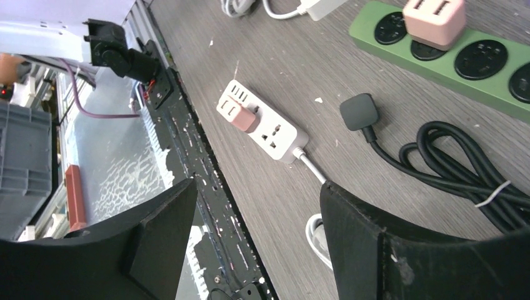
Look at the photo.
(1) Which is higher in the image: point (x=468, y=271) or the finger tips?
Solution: the finger tips
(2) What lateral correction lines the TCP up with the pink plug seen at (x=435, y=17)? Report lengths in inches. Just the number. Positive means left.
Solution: -5.7
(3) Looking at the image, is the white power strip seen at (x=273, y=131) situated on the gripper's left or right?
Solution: right
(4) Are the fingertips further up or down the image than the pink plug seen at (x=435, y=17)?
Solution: down
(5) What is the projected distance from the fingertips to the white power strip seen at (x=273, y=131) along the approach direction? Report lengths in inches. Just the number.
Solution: 6.6
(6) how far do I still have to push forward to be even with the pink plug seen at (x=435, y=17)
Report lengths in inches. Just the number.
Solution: 5.5
